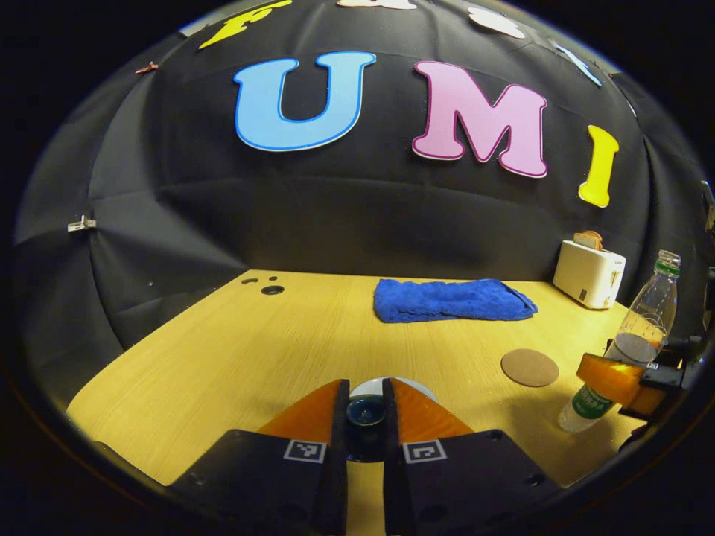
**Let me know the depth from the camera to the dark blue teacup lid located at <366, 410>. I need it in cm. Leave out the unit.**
10.6

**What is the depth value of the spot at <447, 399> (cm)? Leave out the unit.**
21.9

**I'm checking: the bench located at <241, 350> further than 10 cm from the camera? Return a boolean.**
True

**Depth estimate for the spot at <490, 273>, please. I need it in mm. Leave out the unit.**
589

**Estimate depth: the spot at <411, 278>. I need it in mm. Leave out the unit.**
621

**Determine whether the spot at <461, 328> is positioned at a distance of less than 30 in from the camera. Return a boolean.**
True

